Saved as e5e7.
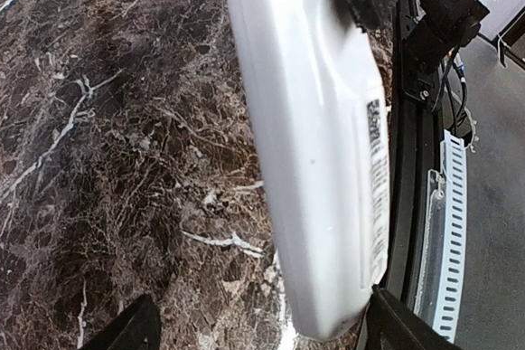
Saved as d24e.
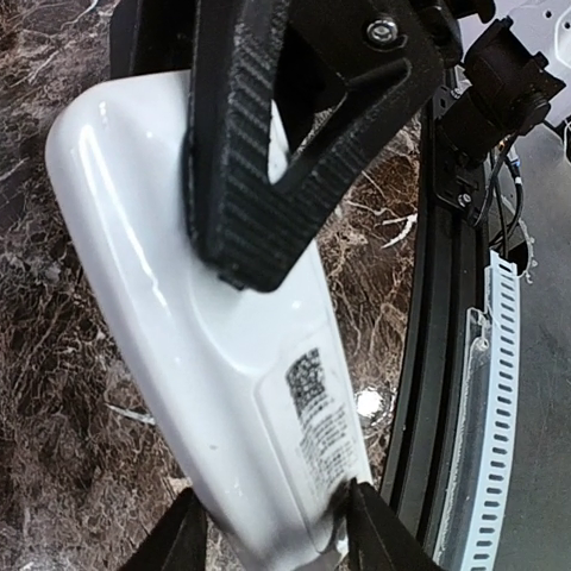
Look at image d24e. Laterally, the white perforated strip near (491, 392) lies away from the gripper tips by 18 centimetres right.
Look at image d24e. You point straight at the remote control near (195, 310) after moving 1 centimetre left and 6 centimetres up.
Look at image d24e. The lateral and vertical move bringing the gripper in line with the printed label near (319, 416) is 1 centimetre right and 3 centimetres up.
